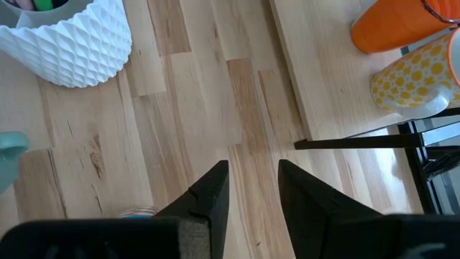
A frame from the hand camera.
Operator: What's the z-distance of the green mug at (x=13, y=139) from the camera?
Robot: The depth is 19.1cm.
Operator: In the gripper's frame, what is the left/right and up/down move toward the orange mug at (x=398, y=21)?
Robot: Roughly 17.7cm to the right and 7.9cm up.
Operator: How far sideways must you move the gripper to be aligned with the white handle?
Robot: Roughly 22.3cm to the right for the white handle.
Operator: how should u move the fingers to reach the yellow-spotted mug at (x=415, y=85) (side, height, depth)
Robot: I'd say 20.0cm to the right, 1.0cm up and 17.4cm forward.
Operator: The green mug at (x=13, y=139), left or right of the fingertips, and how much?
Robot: About 19.4cm to the left.
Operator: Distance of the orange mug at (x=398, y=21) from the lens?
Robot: 26.4cm or so.
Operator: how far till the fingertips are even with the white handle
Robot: 18.2cm along the approach axis.
